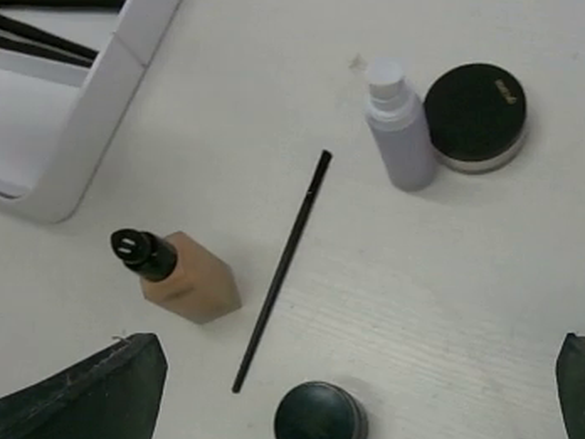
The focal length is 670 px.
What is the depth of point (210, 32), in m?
0.49
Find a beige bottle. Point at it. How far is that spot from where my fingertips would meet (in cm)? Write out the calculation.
Where the fingertips would meet: at (355, 349), depth ~ 14.9 cm
Beige bottle: at (187, 280), depth ~ 36.1 cm
Forward = object depth - fingertip depth = 36.1 - 14.9 = 21.2 cm
Right of the fingertips ~ -9.2 cm
Down from the fingertips ~ -0.8 cm
Straight-line distance = sqrt(forward**2 + right**2 + down**2) = sqrt(21.2**2 + (-9.2)**2 + (-0.8)**2) = 23.1 cm
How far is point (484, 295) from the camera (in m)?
0.38
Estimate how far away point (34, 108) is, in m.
0.50
